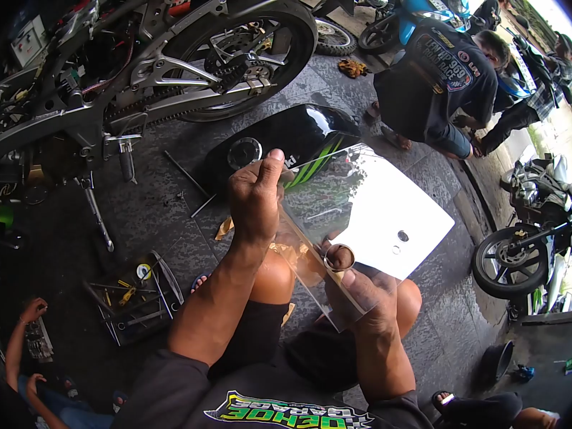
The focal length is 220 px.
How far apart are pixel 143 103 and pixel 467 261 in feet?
5.04

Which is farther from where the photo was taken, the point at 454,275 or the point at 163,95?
the point at 454,275

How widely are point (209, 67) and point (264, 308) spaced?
2.373 feet

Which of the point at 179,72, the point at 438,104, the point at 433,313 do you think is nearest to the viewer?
the point at 179,72

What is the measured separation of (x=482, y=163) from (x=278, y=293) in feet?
6.61

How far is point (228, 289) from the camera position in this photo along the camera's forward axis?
0.846ft

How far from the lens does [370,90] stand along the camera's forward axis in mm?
1080

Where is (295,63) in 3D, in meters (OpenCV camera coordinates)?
(0.033, -0.560, 0.681)

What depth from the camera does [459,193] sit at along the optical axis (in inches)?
40.49

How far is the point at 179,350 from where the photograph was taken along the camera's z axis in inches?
9.86

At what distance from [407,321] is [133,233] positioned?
2.767 ft

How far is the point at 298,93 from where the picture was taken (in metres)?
0.95

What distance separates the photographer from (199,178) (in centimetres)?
75.6

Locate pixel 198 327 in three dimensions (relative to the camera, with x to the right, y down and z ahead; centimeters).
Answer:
(-11.9, 15.1, 25.2)

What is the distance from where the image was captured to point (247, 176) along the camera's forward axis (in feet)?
0.86

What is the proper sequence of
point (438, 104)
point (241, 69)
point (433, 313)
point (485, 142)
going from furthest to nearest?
point (485, 142) → point (433, 313) → point (438, 104) → point (241, 69)

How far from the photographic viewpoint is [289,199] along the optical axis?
802mm

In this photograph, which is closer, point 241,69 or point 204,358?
point 204,358

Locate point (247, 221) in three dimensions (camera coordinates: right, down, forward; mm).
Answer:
(-44, 8, 248)

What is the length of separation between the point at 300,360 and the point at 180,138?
0.87 m

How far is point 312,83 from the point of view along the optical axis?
99.5 centimetres

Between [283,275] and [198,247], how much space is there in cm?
46.3
